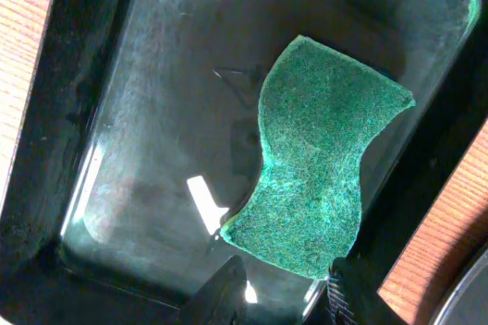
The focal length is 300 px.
* **fingers to the green sponge at pixel (329, 102) forward along the gripper's pointing direction:** 2.7 in.
* **jaw alignment to the green sponge at pixel (329, 102):** 0.8 in right, then 1.5 in up.
